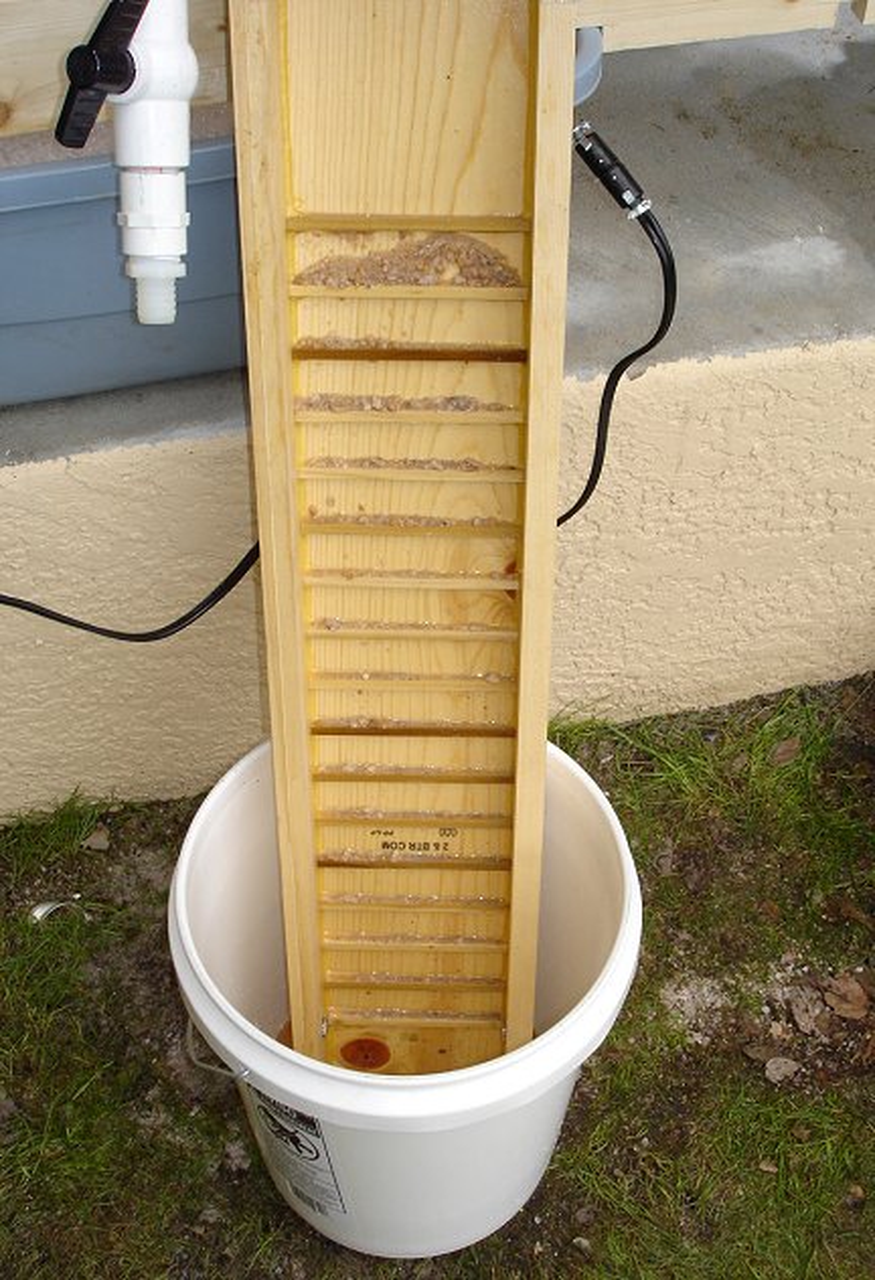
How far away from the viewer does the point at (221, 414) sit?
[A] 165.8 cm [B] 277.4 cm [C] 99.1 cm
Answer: [A] 165.8 cm
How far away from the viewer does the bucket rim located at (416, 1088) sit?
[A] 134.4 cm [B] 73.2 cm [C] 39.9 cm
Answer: [A] 134.4 cm
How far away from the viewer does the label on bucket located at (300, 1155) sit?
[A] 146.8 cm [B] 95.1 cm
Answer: [A] 146.8 cm
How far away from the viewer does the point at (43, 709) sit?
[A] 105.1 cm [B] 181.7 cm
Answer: [B] 181.7 cm
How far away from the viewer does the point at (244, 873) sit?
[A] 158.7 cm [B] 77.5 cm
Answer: [A] 158.7 cm
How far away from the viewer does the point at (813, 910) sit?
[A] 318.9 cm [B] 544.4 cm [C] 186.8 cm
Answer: [C] 186.8 cm
